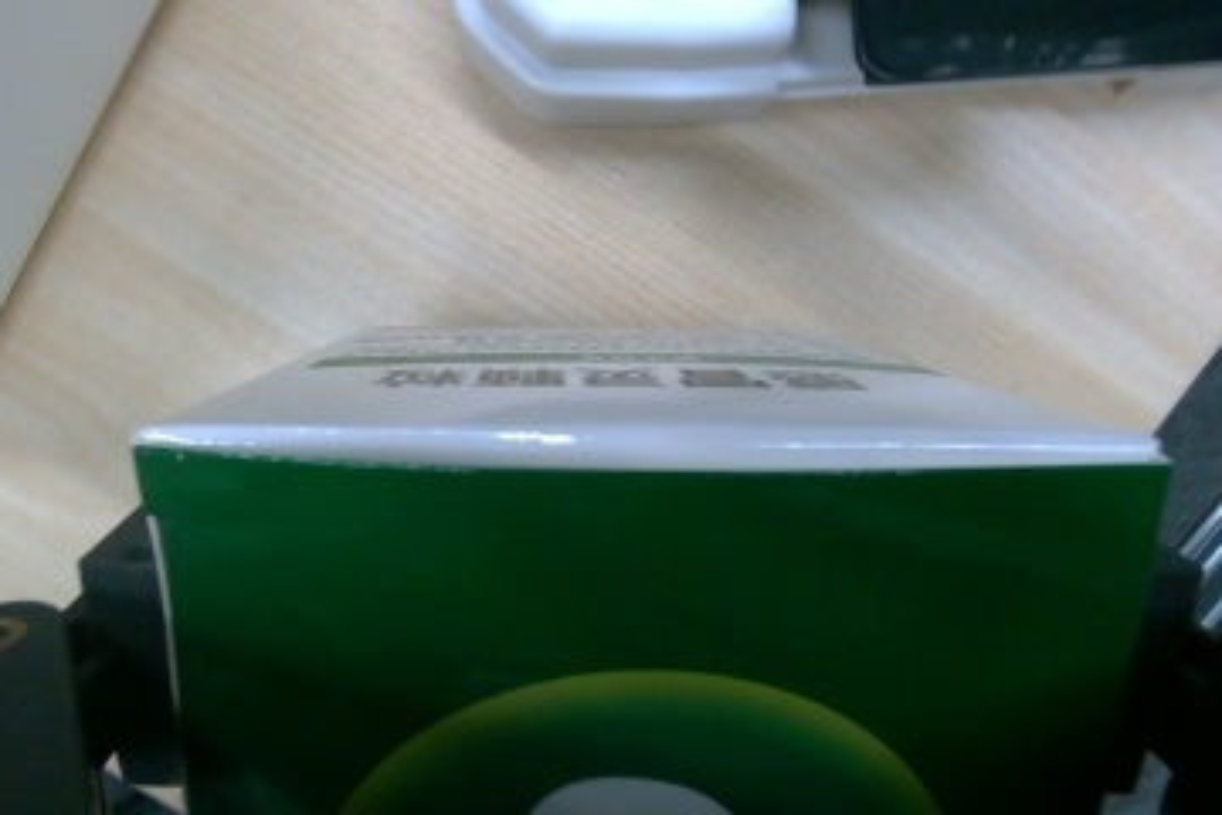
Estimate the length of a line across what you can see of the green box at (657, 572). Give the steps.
Physical size ≈ 7.1 cm
Edge pixels: (164, 572), (1149, 572)
Size in pixels = 1149 - 164 = 985 px
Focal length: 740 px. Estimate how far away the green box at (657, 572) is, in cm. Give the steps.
Distance = focal length × physical size / size in pixels = 740 × 7.1 / 985 = 5.3 cm
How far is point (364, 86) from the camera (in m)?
0.146
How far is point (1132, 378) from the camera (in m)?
0.149
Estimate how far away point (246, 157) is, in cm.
14.8
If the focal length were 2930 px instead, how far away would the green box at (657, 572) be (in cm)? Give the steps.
Distance = focal length × physical size / size in pixels = 2930 × 7.1 / 985 = 21.1 cm
